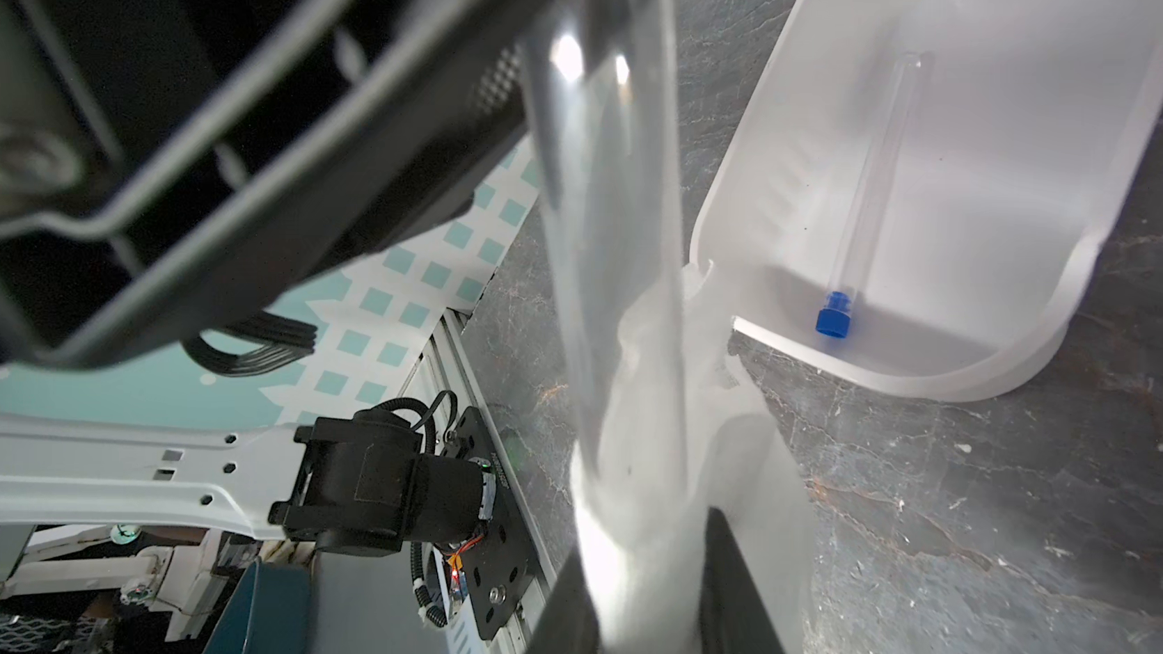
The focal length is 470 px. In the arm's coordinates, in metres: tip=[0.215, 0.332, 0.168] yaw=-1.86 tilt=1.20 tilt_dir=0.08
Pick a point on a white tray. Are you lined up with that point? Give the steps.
White tray: pixel (894, 381)
Where the gripper would land, going straight down: (913, 589)
Gap right in the image ~ 0.032 m (as if seen from straight overhead; perspective puts the point's pixel left of the landing spot)
Gap up in the image ~ 0.055 m
Image right, in the arm's axes = (cos(yaw), sin(yaw)) = (cos(-1.86), sin(-1.86)) = (-0.285, -0.958)
Image up, in the arm's axes = (-sin(yaw), cos(yaw)) = (0.958, -0.285)
Move = gap right * image right + gap up * image up = 0.032 * (-0.285, -0.958) + 0.055 * (0.958, -0.285) = (0.044, -0.046) m
New position = tip + move = (0.215, 0.332) + (0.044, -0.046) = (0.259, 0.286) m
Distance to move = sqrt(0.044**2 + (-0.046)**2) = 0.064 m
Lined up (within 0.02 m)? 0.064 >= 0.02, so no
